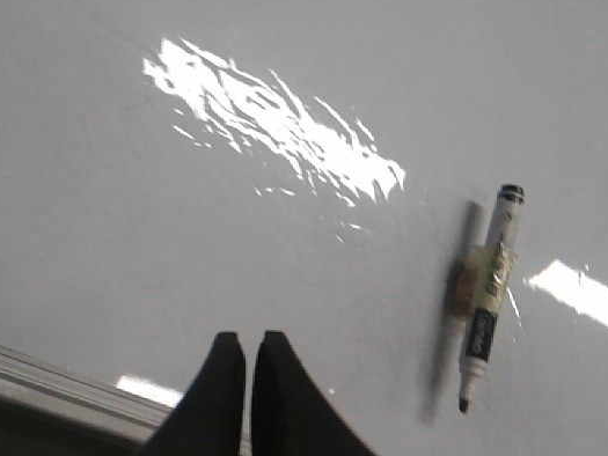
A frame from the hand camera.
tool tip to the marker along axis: 7.6in.
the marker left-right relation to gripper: Right.
